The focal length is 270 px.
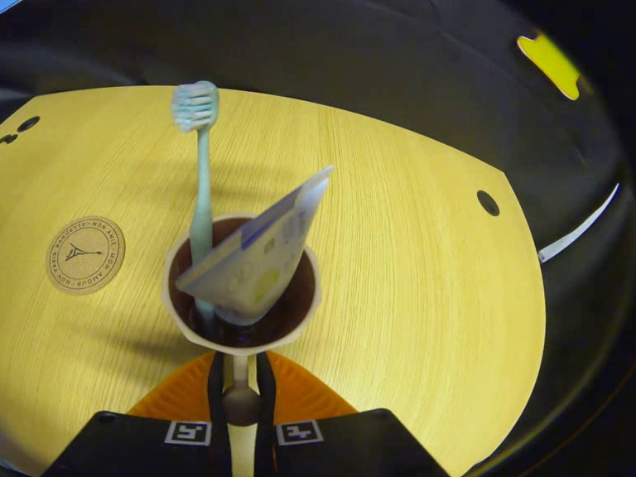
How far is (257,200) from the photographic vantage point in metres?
0.261

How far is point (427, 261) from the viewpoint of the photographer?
11.02 inches

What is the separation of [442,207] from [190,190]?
1.049 ft

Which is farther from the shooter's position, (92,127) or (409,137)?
(409,137)

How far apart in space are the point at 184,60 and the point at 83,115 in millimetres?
208

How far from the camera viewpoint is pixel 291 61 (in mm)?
309

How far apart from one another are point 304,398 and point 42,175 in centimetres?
40.2

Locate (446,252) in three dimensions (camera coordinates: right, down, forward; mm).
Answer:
(159, 20, 296)

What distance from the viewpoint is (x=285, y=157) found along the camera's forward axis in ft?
1.004

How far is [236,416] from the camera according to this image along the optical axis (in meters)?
0.085

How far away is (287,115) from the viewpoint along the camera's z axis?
35.9 centimetres

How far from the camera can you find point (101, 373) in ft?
0.428

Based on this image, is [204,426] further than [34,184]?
No

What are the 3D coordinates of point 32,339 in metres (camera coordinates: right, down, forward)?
(-0.240, 0.112, 0.112)

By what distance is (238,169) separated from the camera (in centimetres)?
27.8

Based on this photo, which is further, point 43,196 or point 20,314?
point 43,196

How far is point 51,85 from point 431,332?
817 mm
